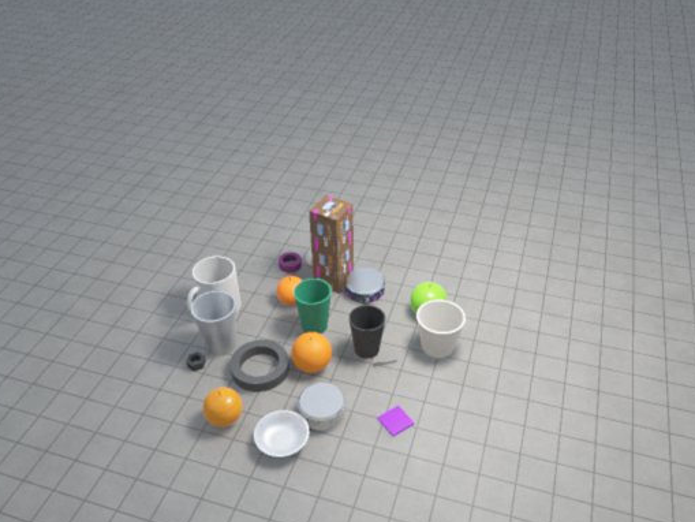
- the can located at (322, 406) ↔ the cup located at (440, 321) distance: 0.31m
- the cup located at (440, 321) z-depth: 1.31m
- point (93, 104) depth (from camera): 2.14m
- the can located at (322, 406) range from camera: 1.16m
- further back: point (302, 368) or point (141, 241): point (141, 241)
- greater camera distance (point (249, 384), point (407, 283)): point (407, 283)
